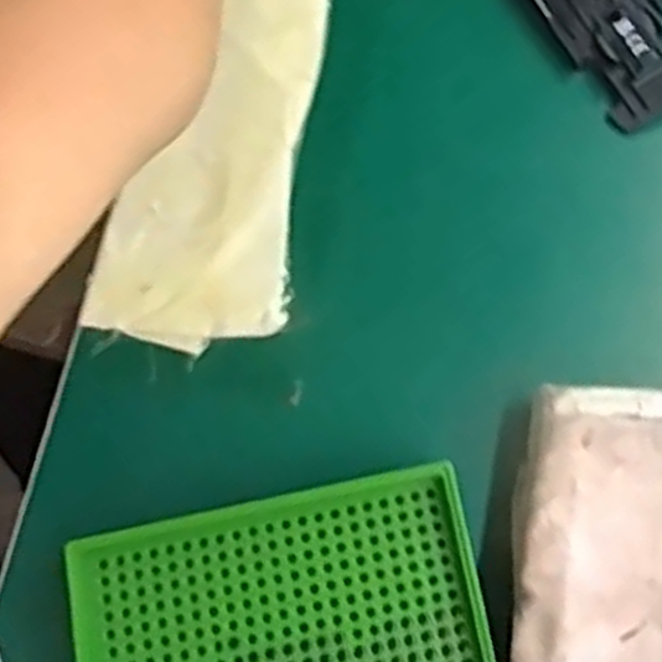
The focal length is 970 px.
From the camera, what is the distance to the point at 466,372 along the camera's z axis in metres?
0.376

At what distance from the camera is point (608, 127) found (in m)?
0.397

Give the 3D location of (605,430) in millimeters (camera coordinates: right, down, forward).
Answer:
(97, 35, 337)

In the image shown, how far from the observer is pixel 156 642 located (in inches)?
13.79

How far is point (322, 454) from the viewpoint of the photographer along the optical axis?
1.220ft

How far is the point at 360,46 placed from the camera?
414mm

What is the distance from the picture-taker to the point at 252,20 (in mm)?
418

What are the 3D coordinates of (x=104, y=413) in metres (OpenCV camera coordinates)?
(-0.086, 0.031, 0.384)

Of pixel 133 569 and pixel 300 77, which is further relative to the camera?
pixel 300 77

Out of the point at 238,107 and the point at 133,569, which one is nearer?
the point at 133,569

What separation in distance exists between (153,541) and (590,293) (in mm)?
190

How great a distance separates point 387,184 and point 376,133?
0.023 meters

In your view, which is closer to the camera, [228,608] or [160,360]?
[228,608]

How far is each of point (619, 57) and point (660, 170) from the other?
5.1 cm

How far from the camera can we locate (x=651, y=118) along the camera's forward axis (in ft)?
1.296

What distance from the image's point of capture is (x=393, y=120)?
0.406m

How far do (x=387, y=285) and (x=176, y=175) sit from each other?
3.86 inches

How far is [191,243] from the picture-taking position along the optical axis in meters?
0.392

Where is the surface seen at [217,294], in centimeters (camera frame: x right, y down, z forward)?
(-4.4, -1.5, 38.8)

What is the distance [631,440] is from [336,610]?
0.120m

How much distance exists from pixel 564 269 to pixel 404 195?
0.072 metres
